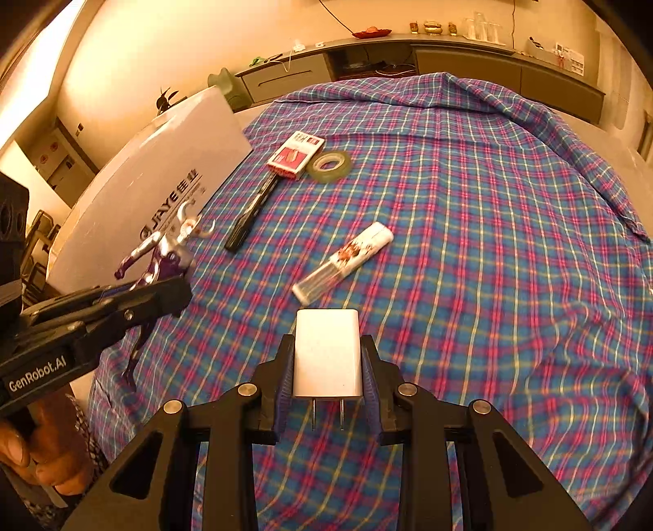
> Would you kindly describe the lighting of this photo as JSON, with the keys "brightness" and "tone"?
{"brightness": "well lit", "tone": "warm"}
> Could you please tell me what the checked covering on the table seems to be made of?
It seems to be made of woven fabric.
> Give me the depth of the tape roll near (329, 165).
26.3 cm.
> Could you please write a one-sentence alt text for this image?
A black gripper holds a white plug adapter above a checked cloth with a few small items laid out on it.
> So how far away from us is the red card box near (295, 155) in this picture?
26.4 cm.
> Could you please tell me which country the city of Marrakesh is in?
Morocco
